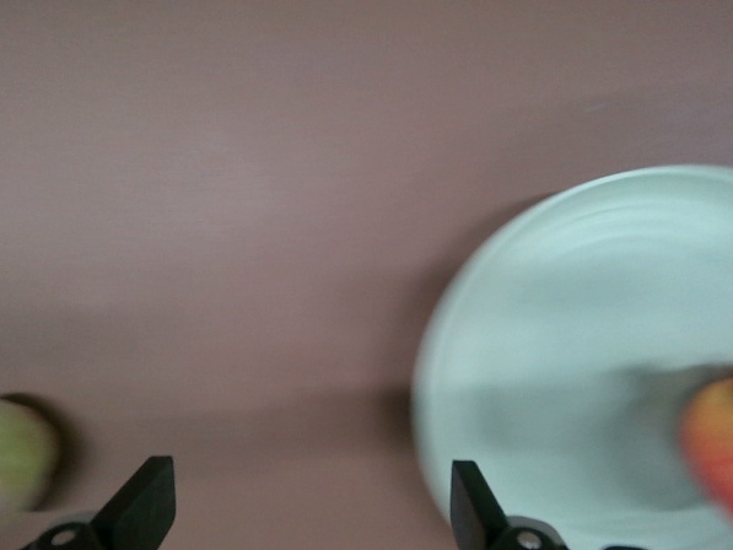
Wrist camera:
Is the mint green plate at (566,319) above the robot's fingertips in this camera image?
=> Yes.
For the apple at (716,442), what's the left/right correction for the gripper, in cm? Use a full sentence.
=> For the fingers to line up with the apple at (716,442), the hand should shift 17.9cm to the right.
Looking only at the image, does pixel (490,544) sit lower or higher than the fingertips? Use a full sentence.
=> In the image, pixel (490,544) appears lower than the fingertips.
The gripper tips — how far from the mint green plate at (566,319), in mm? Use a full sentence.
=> Measured at the fingertips, my distance to the mint green plate at (566,319) is 161mm.
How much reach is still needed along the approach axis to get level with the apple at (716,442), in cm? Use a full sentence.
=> Ignoring sideways offset, the apple at (716,442) is ahead of the fingertips along the gripper's axis by 4.8cm.
